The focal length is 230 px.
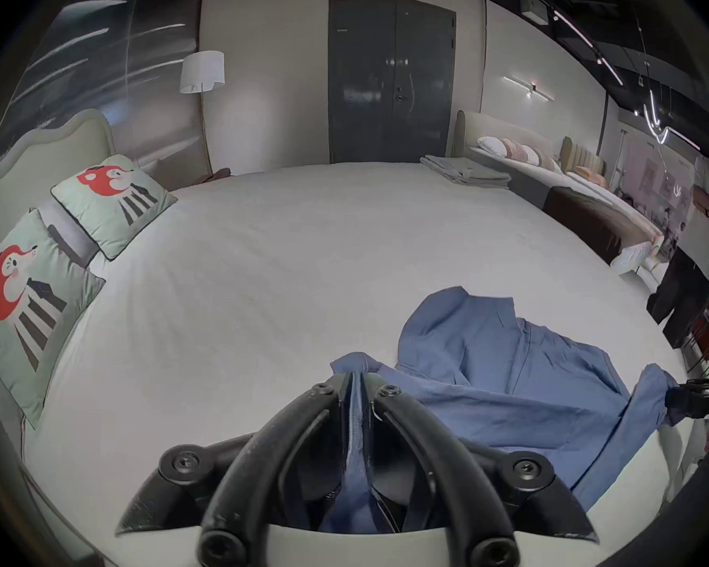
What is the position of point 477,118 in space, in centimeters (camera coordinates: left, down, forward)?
(-143.9, -195.1, 195.3)

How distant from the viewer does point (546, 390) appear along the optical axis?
7.10 inches

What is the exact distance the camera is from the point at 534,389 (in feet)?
0.605

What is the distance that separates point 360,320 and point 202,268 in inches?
12.46

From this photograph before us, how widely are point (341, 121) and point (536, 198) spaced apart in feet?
6.704

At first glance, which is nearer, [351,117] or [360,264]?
[360,264]

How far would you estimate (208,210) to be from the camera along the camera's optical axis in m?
0.586

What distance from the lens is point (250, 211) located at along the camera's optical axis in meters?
0.552

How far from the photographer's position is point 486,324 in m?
0.261

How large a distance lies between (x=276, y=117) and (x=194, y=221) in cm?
206.2

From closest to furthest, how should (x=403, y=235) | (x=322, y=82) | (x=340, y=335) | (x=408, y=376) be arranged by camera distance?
(x=408, y=376), (x=340, y=335), (x=403, y=235), (x=322, y=82)

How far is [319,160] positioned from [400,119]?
3.434 ft

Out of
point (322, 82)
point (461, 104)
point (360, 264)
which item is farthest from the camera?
point (461, 104)

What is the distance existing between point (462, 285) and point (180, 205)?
0.939 metres

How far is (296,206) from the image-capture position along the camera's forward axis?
1.845 ft

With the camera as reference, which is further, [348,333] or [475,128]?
[475,128]

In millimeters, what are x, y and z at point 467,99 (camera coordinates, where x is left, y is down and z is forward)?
(-1355, -2249, 1934)

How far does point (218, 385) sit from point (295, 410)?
0.669ft

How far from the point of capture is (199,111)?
1.536m

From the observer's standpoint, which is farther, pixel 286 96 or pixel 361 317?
pixel 286 96

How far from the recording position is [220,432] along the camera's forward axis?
0.173m

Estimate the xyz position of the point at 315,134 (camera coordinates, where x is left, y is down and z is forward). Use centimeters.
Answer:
(42.6, -159.5, 207.9)

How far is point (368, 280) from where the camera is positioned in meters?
0.344
